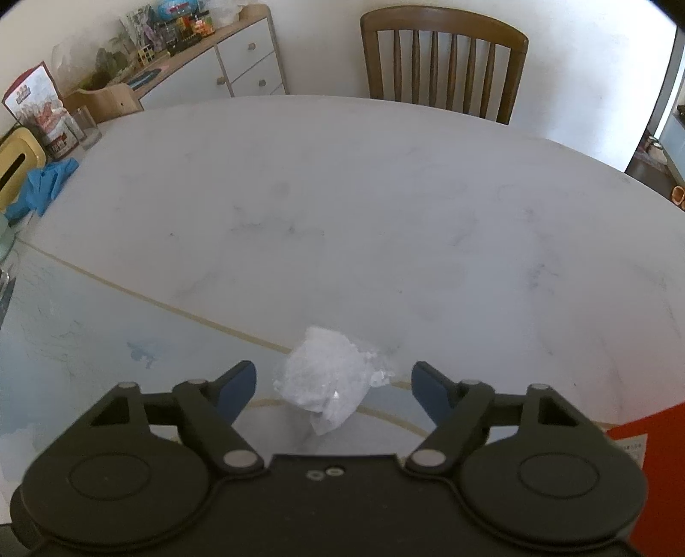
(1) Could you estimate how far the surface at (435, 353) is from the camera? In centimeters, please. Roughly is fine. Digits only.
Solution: 18
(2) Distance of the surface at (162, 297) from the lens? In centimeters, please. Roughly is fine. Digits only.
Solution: 23
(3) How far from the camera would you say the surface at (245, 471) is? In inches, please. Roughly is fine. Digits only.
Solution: 2
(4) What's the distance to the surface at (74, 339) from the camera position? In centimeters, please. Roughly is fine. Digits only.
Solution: 22
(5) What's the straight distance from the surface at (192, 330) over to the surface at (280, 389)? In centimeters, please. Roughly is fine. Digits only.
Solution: 9
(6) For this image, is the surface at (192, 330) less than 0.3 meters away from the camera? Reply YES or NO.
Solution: YES
